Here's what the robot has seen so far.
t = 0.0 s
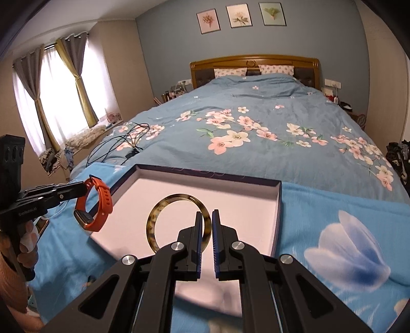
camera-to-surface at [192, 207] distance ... 9.7 inches
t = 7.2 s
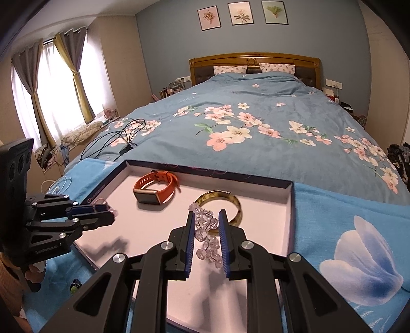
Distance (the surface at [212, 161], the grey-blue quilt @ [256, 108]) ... 20.7 inches
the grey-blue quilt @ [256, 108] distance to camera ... 29.2 inches
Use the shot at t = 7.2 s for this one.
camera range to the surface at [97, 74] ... 65.2 inches
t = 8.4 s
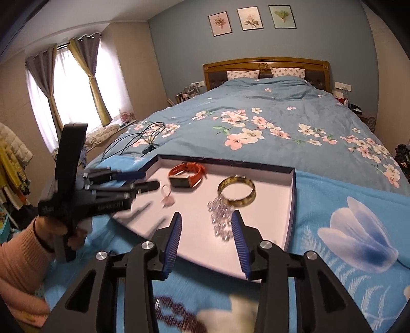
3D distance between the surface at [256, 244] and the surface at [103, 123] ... 108.3 inches
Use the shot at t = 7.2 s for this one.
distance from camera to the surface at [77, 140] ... 60.0 inches
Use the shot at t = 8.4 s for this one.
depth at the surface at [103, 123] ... 80.9 inches
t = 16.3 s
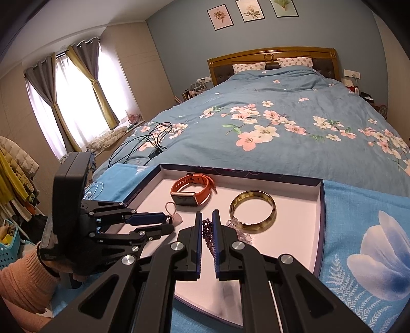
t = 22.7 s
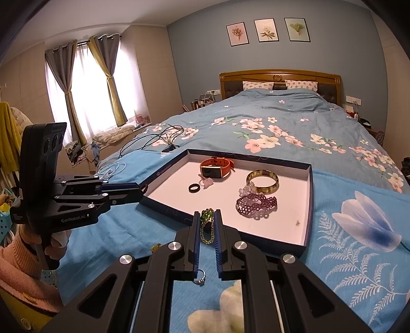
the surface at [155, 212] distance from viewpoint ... 10.5 inches
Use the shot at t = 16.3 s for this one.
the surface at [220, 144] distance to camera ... 18.7 inches
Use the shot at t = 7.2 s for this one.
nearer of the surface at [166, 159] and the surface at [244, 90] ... the surface at [166, 159]
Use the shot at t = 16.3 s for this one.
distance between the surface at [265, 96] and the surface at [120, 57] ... 89.5 inches
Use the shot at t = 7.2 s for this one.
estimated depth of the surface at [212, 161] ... 16.2 inches
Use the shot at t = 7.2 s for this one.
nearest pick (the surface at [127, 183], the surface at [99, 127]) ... the surface at [127, 183]
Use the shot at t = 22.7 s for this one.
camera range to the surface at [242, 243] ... 3.2 inches
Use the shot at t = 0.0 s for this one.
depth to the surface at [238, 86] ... 55.6 inches
